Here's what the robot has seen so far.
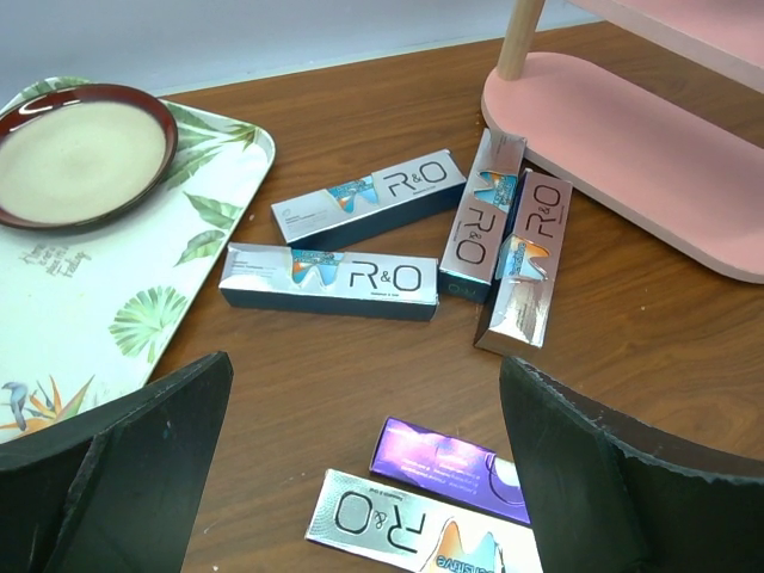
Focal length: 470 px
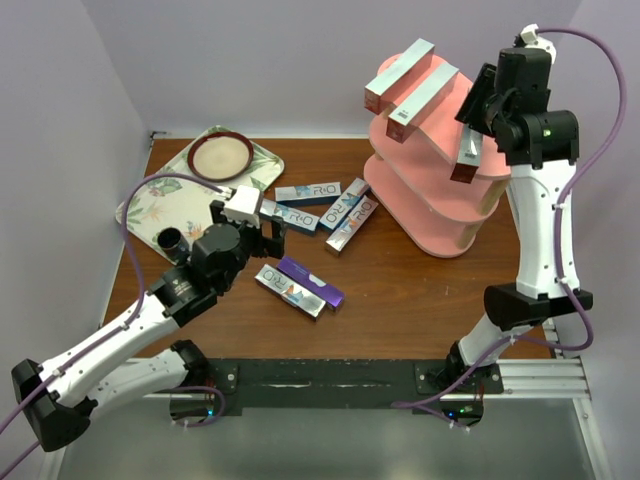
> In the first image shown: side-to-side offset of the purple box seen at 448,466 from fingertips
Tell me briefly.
Maybe 5.0 cm right.
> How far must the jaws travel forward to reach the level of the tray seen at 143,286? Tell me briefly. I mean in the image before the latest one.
Roughly 20.6 cm ahead of the tips.
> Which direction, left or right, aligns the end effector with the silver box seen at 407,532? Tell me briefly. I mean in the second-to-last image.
Right!
